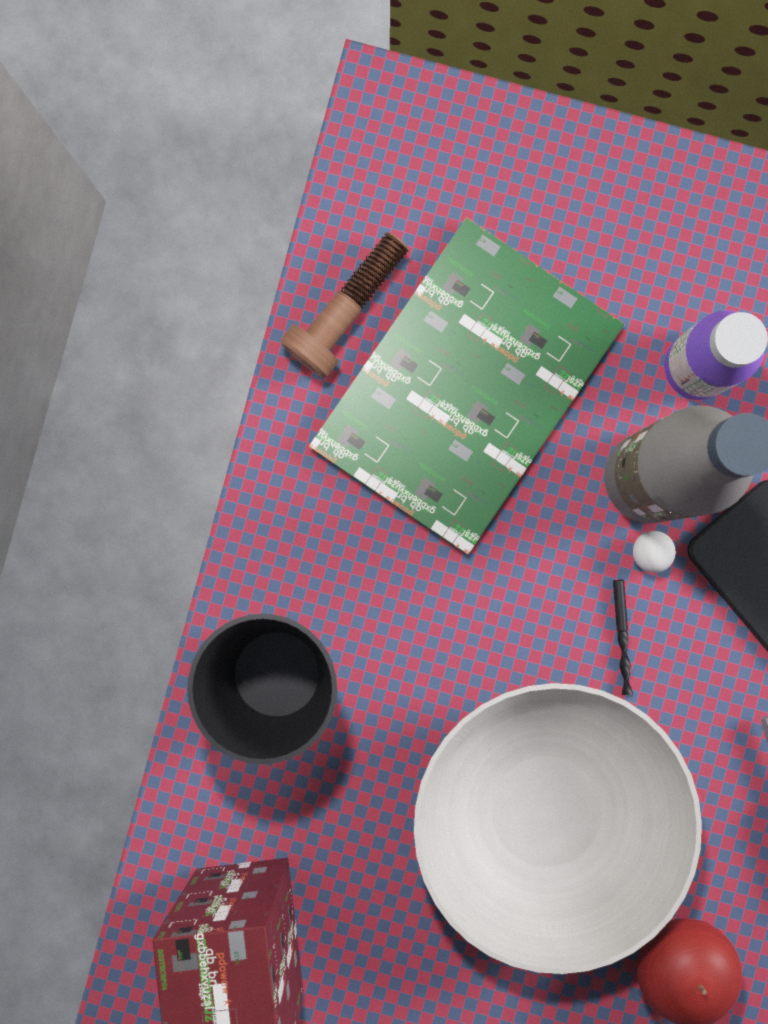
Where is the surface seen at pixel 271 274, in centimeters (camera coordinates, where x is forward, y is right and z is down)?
(160.3, -13.6, -28.8)

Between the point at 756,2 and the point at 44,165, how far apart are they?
0.719 meters

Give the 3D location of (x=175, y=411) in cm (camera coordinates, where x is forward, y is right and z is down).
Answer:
(159.6, -25.1, -12.1)

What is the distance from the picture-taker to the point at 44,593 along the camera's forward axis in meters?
1.587

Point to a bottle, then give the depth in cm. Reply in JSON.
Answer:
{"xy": [715, 354], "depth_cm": 76.9}

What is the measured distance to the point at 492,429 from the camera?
851 millimetres

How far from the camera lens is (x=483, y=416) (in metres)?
0.852

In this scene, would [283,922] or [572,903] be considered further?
[572,903]

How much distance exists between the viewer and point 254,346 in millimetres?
1599

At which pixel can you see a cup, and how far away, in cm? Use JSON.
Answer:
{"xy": [262, 688], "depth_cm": 85.2}

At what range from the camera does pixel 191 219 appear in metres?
1.606

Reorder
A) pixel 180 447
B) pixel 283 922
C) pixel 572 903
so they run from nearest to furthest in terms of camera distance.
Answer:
pixel 283 922, pixel 572 903, pixel 180 447

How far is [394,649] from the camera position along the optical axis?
85.7 cm

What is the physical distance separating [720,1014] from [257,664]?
0.355 meters

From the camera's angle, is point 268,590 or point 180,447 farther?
point 180,447

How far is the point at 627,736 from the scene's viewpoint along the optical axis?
2.711ft

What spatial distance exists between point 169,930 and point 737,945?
375 millimetres

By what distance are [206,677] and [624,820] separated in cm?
28.4

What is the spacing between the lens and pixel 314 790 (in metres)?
0.853
